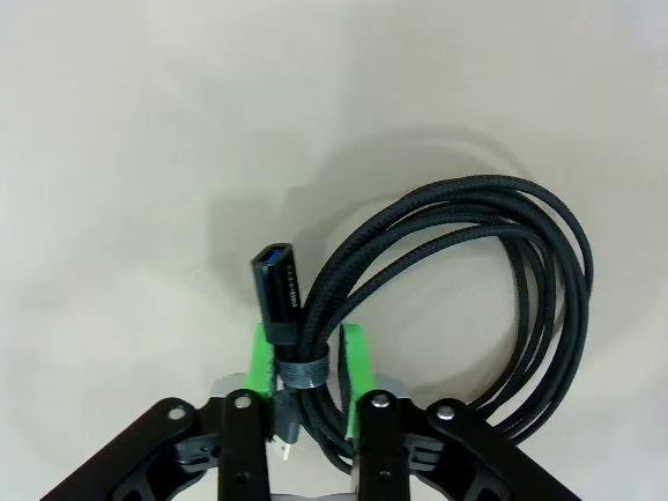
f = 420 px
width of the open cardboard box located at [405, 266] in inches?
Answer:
not in view
